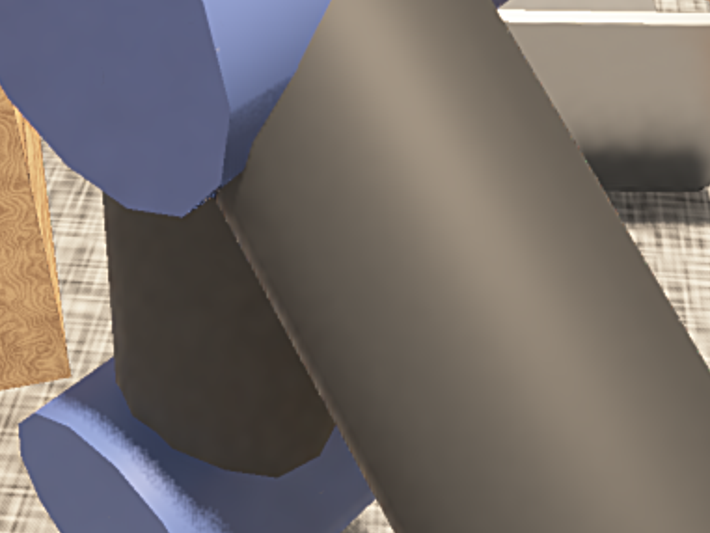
Which sits further from the lens, the surface at x=211, y=215 or the surface at x=703, y=425? Answer in a sentence. Answer: Of the surface at x=703, y=425 and the surface at x=211, y=215, the more remote from the camera is the surface at x=211, y=215.
Please verify whether the lens is less than 100 centimeters from the surface at x=60, y=310. Write 1 for yes and 0 for no. Answer: 1
Tell me the distance from the viewpoint to the surface at x=518, y=4. (Unit: cm) Answer in a sentence. Answer: Judging by eye, the surface at x=518, y=4 is 98.4 centimeters from the camera.
Now find how far the surface at x=703, y=425 is from the surface at x=643, y=43. (Unit: cm) Answer in a sentence. Answer: Going straight from the surface at x=643, y=43 to the surface at x=703, y=425 covers 44.0 centimeters.
Estimate how far from the lens the surface at x=643, y=43 is. (Unit: cm) Answer in a sentence. Answer: The camera is separated from the surface at x=643, y=43 by 65.3 centimeters.
For this image, determine the depth of the surface at x=34, y=185. (Unit: cm) Answer in a sentence. Answer: From the lens, the surface at x=34, y=185 is about 83.7 centimeters away.
what is distance of the surface at x=58, y=263 to the camera
(Unit: cm) Answer in a sentence. Answer: From where the picture was taken, the surface at x=58, y=263 is about 79.6 centimeters away.
